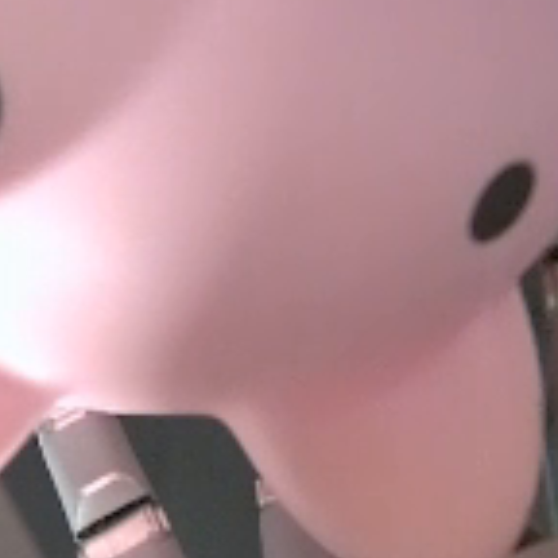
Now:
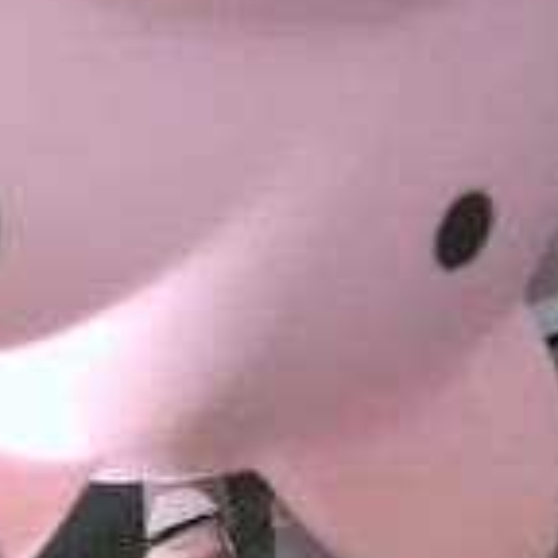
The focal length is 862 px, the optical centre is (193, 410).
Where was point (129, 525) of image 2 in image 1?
hidden
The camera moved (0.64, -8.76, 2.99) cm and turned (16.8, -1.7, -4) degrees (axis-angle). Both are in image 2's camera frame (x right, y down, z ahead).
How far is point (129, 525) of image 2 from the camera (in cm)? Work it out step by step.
In image 1: hidden, so can't triangulate
Estimated depth ≈ 68.2 cm
